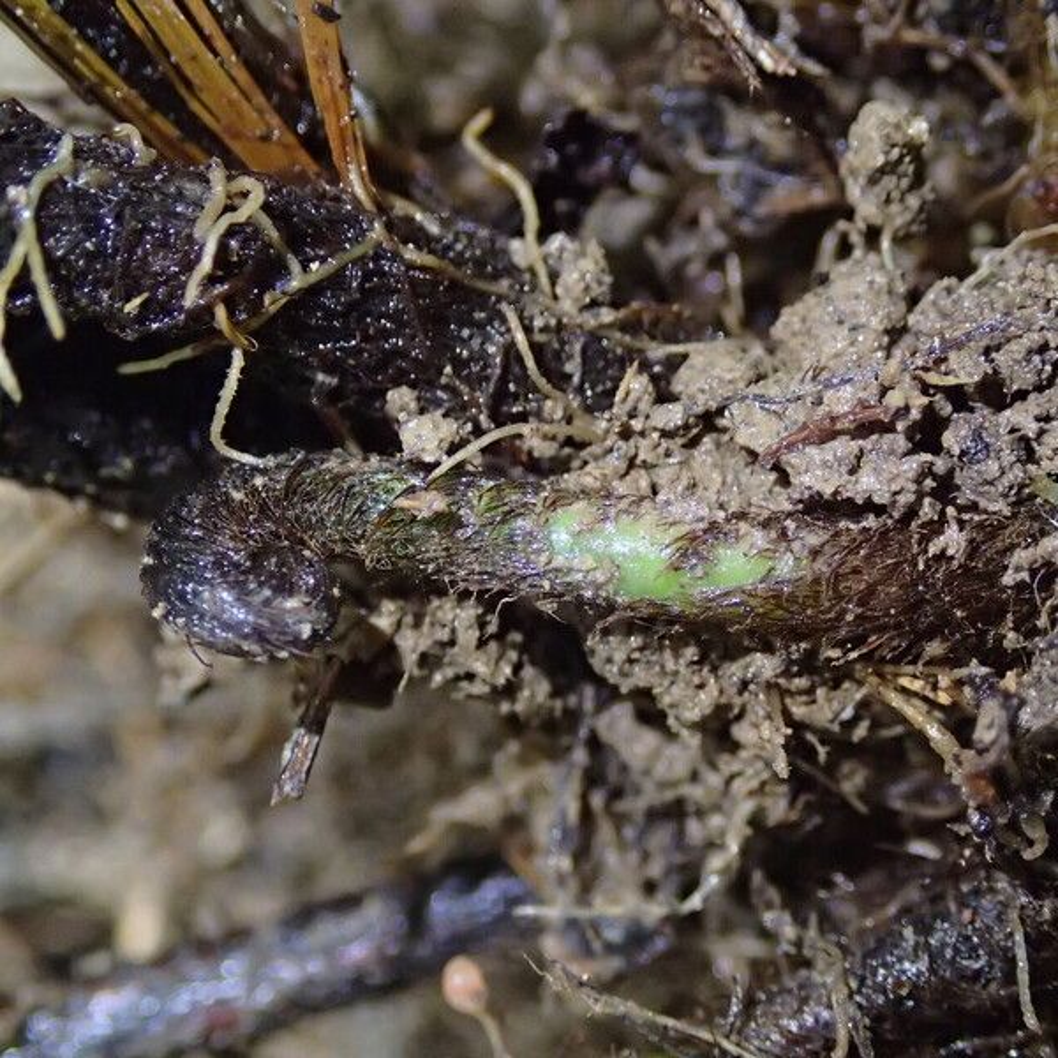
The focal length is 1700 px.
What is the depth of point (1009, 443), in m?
0.059
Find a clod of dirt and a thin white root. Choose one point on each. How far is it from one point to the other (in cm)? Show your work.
Clod of dirt: pixel (887, 168), depth ≈ 6.8 cm
Thin white root: pixel (261, 316), depth ≈ 6.1 cm
Gap across the image ≈ 2.5 cm
Depth gap = 6.8 − 6.1 = 0.7 cm
Total distance = √(gap across the image² + depth gap²) = √(2.5² + 0.7²) = 2.6 cm
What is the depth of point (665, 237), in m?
0.078
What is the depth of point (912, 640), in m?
0.062
